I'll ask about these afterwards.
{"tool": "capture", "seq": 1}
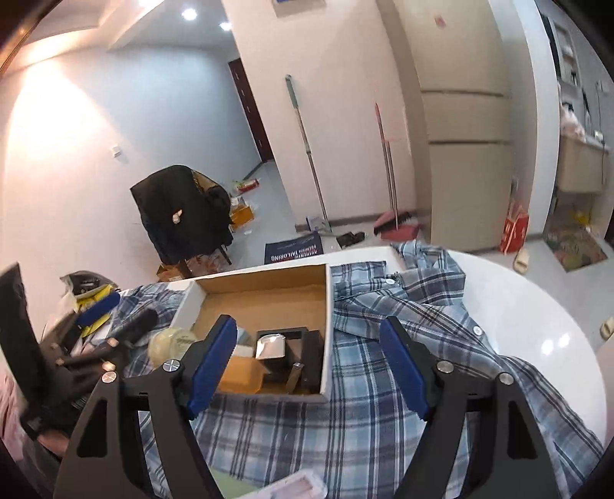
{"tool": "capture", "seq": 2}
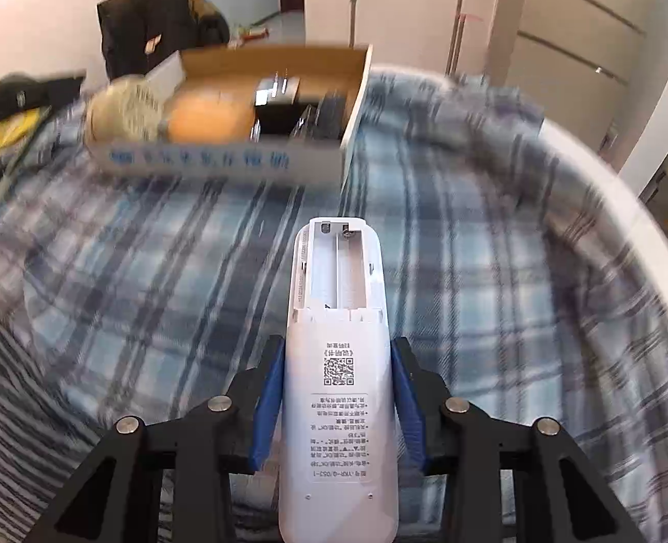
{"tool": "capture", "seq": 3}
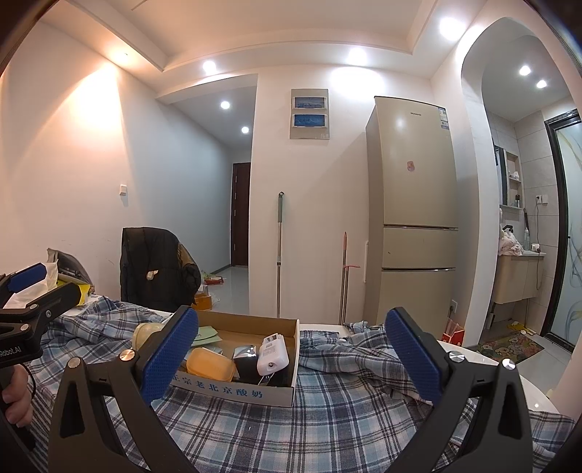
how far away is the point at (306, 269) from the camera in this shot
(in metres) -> It's roughly 1.720 m from the lens.
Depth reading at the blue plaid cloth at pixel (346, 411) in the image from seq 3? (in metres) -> Depth: 0.210 m.
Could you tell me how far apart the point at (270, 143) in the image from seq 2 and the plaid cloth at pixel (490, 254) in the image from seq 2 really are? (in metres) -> Estimated: 0.156 m.
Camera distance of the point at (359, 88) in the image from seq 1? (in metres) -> That's 1.151 m.
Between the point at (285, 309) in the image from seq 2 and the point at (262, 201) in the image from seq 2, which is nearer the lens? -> the point at (285, 309) in the image from seq 2
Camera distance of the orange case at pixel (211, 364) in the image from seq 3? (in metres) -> Its depth is about 0.239 m.
